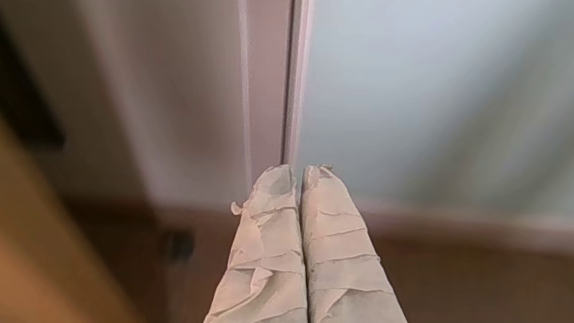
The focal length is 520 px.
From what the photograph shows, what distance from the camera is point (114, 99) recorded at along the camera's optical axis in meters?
0.651

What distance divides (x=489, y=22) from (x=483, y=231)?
45.1cm

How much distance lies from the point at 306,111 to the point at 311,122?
0.026 m

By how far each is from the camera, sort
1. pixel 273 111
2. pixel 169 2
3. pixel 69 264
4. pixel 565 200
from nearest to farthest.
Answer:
pixel 69 264 → pixel 169 2 → pixel 273 111 → pixel 565 200

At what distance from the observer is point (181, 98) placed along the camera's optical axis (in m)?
0.643

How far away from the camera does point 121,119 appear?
2.236ft

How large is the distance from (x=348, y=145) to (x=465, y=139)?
0.154 metres

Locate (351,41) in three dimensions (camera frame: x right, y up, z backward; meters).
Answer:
(0.068, 0.129, -0.592)

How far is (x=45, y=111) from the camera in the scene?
65.9cm

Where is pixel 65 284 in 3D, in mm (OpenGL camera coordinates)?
(-173, -95, -387)

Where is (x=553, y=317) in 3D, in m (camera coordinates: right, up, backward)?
(0.436, -0.258, -0.876)

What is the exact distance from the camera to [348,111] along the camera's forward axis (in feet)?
2.275

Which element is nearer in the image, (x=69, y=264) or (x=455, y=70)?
(x=69, y=264)

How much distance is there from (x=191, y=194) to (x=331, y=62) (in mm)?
338

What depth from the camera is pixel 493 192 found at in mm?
832

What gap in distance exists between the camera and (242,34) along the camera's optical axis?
560 mm

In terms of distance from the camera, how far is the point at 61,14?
54.1 centimetres

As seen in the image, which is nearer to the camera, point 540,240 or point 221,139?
point 221,139

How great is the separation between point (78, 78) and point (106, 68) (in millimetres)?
43

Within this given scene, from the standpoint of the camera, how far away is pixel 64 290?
1.278 ft

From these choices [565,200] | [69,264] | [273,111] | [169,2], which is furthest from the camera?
[565,200]

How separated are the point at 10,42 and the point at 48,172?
0.928 ft

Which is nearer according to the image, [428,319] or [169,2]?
[169,2]
